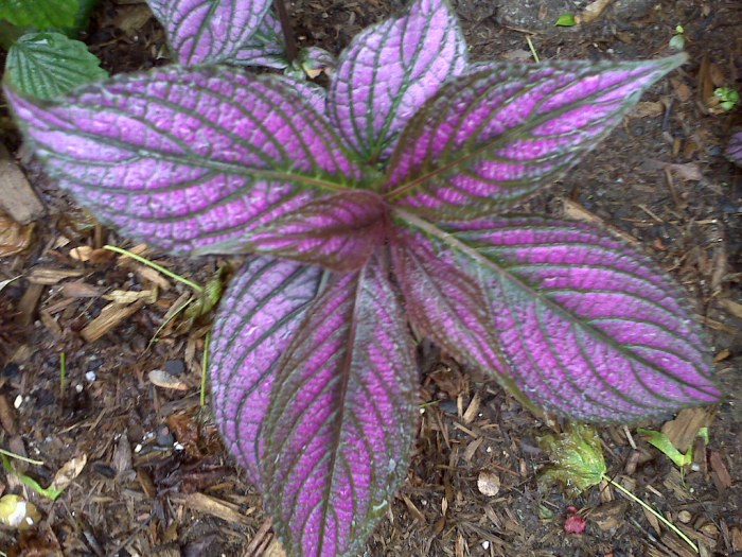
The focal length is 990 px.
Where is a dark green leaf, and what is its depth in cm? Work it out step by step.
Position in the image: (50, 65)
Opposite edges: (5, 65), (107, 73)
Size in the image = √((107 − 5)² + (73 − 65)²) = 102 px
Physical size ≈ 4.3 cm
Distance from the camera = focal length × physical size / size in the image = 990 × 4.3 / 102 = 41.7 cm
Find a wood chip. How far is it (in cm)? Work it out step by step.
Position in the image: (212, 507)
Opposite edges: (171, 495), (251, 520)
Size in the image = √((251 − 171)² + (520 − 495)²) = 84 px
Physical size ≈ 3.6 cm
Distance from the camera = focal length × physical size / size in the image = 990 × 3.6 / 84 = 42.4 cm
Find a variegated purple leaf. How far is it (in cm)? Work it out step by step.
Position in the image: (188, 153)
Opposite edges: (25, 134), (359, 172)
Size in the image = √((359 − 25)² + (172 − 134)²) = 336 px
Physical size ≈ 10.4 cm
Distance from the camera = focal length × physical size / size in the image = 990 × 10.4 / 336 = 30.6 cm
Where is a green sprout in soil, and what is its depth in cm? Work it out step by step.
Position in the image: (587, 468)
Opposite edges: (539, 438), (698, 549)
Size in the image = √((698 − 539)² + (549 − 438)²) = 194 px
Physical size ≈ 8.4 cm
Distance from the camera = focal length × physical size / size in the image = 990 × 8.4 / 194 = 42.9 cm
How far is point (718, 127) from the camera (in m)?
0.445
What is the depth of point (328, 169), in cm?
31.8
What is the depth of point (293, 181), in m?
0.314
